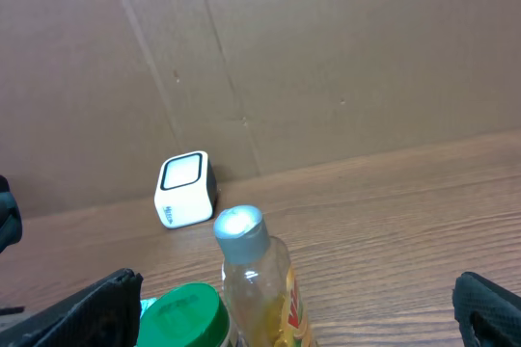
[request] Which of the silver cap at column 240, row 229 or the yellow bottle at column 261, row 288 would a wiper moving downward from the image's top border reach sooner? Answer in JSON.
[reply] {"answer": "the silver cap"}
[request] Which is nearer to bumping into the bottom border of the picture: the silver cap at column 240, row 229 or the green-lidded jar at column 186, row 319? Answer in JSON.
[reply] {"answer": "the green-lidded jar"}
